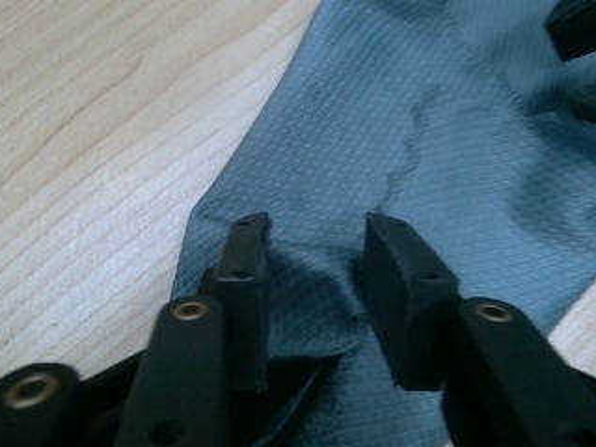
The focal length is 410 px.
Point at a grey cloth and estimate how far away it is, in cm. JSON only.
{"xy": [416, 127], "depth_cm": 13.0}
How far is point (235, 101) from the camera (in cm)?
14.8
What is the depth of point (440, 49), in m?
0.151
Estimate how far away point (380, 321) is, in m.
0.088
